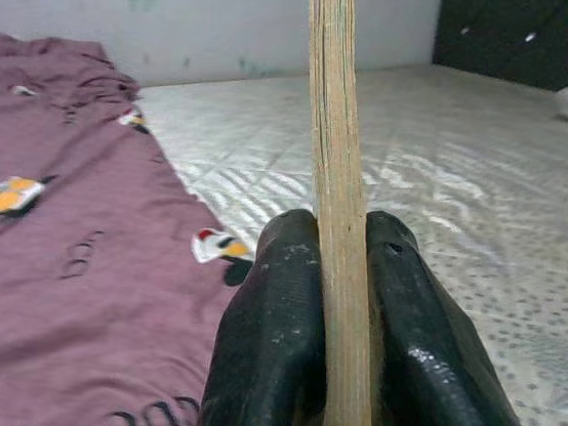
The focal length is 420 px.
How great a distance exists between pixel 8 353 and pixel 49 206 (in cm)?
26.0

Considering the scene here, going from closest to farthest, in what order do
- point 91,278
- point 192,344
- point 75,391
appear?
point 75,391 → point 192,344 → point 91,278

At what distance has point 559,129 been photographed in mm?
929

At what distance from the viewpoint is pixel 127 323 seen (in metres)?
0.36

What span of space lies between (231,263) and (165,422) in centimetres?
20.2

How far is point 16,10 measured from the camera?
40.43 inches

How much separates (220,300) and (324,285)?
1.080 feet

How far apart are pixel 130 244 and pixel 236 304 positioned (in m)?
0.43

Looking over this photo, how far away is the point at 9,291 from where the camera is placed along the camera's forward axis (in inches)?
15.89

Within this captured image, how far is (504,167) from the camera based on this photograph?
72.4 cm

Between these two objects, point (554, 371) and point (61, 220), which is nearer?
point (554, 371)

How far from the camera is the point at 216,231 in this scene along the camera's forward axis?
0.51 m

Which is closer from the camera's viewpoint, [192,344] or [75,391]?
[75,391]

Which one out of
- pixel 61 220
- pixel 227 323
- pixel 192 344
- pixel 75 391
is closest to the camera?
pixel 227 323

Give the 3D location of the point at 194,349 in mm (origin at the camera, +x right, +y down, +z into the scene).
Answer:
(-70, 107, 329)

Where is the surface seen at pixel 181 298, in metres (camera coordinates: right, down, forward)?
(-0.092, 0.077, 0.381)

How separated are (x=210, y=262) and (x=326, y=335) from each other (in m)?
0.39

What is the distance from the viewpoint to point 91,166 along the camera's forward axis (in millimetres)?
649

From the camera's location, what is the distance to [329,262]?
6.8 centimetres

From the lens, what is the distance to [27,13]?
1.04m

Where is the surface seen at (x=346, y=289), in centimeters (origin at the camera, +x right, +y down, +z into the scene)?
(1.0, 1.2, 6.7)

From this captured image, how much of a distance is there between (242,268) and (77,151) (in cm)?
43.3

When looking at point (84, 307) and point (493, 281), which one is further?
point (493, 281)
